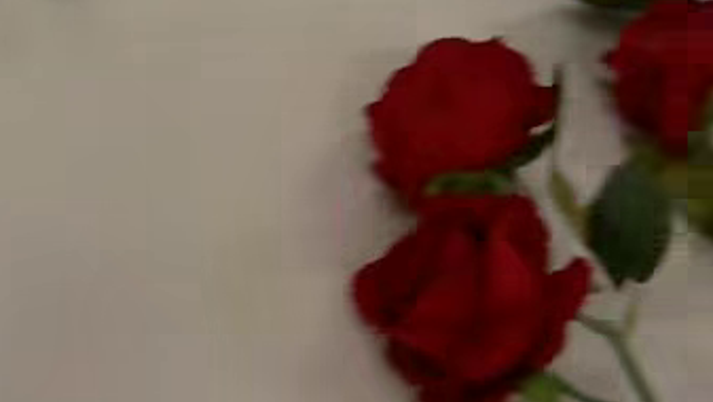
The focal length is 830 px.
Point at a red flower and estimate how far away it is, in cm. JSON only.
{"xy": [474, 299], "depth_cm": 31.2}
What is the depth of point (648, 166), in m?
0.46
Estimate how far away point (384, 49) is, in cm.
45.0
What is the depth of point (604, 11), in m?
0.52
